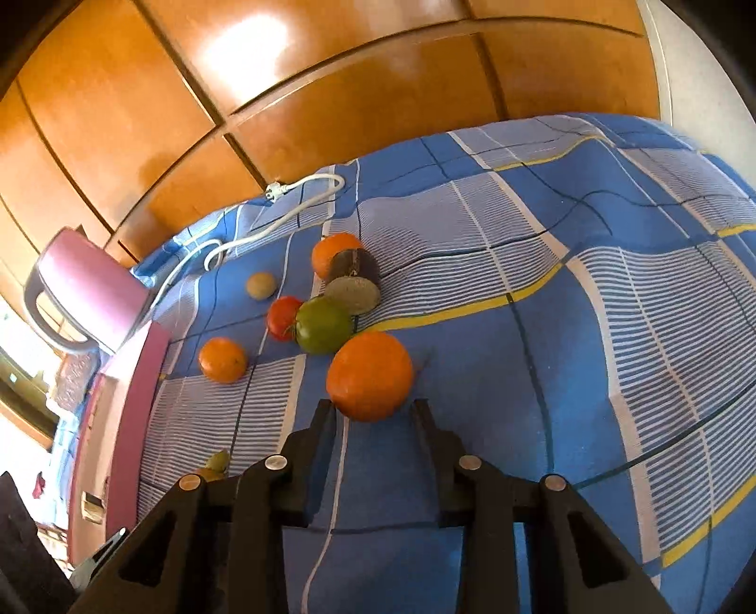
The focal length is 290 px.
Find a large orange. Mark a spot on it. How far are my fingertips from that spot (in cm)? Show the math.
Where the fingertips would meet: pixel (374, 409), depth ≈ 12.9 cm
Large orange: pixel (339, 242), depth ≈ 19.2 cm
Ahead = object depth - fingertip depth = 19.2 - 12.9 = 6.3 cm
Right of the fingertips ≈ -2.3 cm
Down from the fingertips ≈ -9.6 cm
Straight-line distance = √(ahead² + right² + down²) = √(6.3² + (-2.3)² + (-9.6)²) = 11.7 cm
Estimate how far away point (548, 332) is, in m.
0.120
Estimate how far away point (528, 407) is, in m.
0.105
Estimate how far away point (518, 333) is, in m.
0.130
